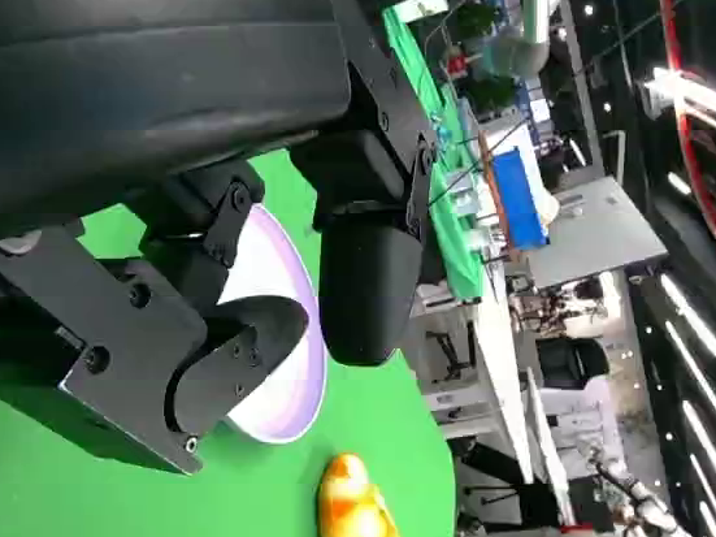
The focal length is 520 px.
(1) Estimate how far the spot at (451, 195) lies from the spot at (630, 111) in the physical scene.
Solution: 504.9 cm.
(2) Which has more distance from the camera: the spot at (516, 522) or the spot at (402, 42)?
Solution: The spot at (516, 522).
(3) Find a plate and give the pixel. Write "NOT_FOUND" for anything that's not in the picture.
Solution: (278, 386)
